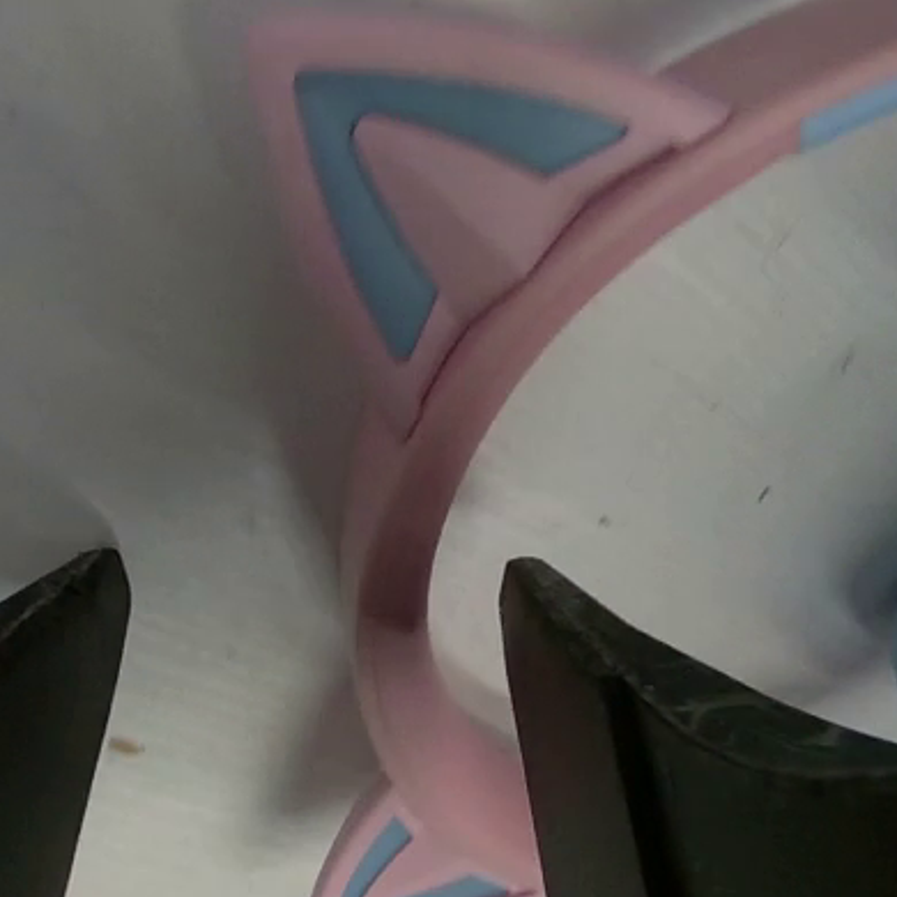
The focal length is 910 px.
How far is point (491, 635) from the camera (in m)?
0.182
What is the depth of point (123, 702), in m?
0.169
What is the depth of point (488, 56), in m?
0.103
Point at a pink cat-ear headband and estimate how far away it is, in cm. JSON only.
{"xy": [474, 173], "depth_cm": 10.7}
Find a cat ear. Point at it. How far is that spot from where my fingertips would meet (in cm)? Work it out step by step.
Where the fingertips would meet: pixel (309, 577), depth ≈ 14.9 cm
Cat ear: pixel (438, 146), depth ≈ 10.6 cm
Ahead = object depth - fingertip depth = 10.6 - 14.9 = -4.3 cm
Right of the fingertips ≈ 1.7 cm
Down from the fingertips ≈ -5.5 cm
Total distance = √(ahead² + right² + down²) = √((-4.3)² + 1.7² + (-5.5)²) = 7.2 cm
